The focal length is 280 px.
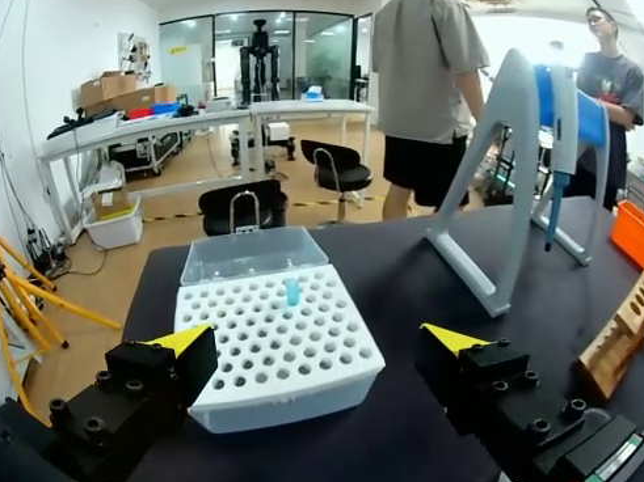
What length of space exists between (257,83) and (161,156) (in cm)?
131.3

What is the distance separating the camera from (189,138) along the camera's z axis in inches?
143.51

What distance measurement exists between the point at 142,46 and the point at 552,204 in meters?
5.025

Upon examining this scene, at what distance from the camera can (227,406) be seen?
0.425ft

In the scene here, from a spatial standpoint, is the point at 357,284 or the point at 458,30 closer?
the point at 357,284

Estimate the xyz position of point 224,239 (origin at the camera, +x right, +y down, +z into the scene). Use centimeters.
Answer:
(-11.1, -0.2, 30.7)

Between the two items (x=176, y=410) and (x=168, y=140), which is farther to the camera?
(x=168, y=140)

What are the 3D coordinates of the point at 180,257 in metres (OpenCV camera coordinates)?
(-0.184, 0.023, 0.331)

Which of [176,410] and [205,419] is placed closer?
[176,410]

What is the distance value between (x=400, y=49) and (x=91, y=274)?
198.3 cm

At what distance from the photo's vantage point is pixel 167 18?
343.0cm

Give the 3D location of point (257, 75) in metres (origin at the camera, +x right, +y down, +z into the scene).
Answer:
(-0.668, -1.733, 2.493)

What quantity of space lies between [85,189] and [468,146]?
273.1 cm

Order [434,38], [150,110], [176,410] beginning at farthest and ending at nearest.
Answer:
[150,110] → [434,38] → [176,410]

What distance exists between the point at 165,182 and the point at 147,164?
14.01 inches

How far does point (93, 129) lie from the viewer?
3.841 feet

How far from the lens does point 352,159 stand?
3.988ft

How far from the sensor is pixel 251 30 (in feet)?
13.560

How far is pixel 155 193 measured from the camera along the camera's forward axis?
1797 mm

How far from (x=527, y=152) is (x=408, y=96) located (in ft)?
2.627

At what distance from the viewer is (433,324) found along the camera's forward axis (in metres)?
0.260

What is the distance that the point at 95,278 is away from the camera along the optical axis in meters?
1.245

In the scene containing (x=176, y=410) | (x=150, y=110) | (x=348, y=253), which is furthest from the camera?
(x=150, y=110)
